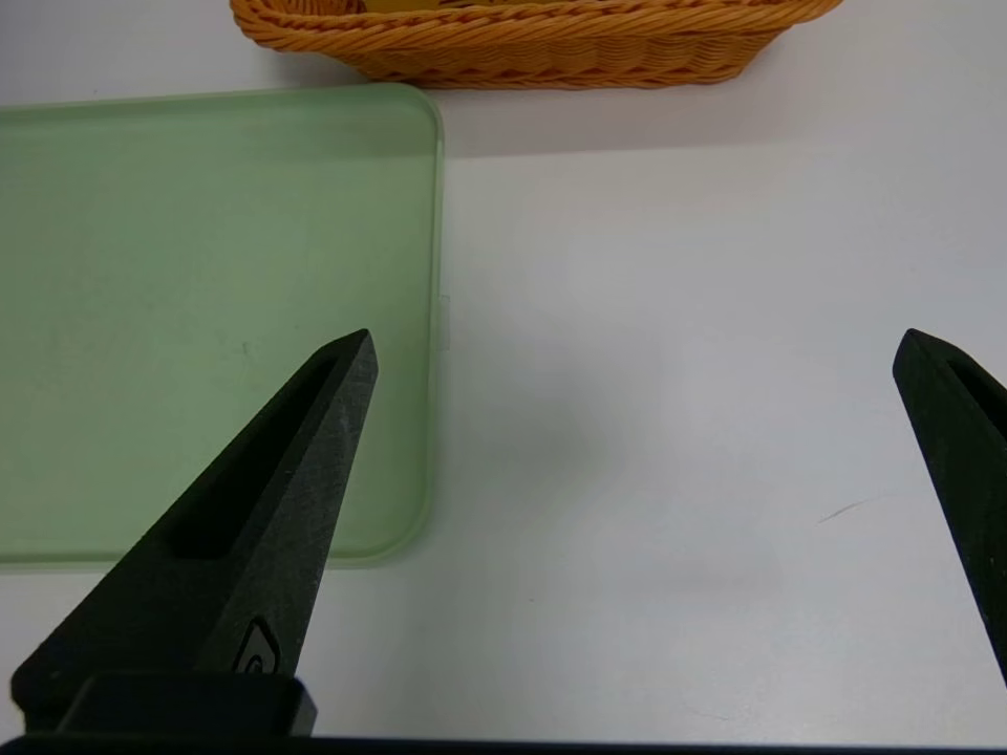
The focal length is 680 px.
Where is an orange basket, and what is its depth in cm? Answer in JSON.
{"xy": [580, 43], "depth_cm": 33.7}
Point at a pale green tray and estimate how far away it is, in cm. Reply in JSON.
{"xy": [151, 242], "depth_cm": 38.7}
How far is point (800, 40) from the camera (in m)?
0.40
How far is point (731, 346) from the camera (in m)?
0.35
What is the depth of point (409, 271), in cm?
37.3
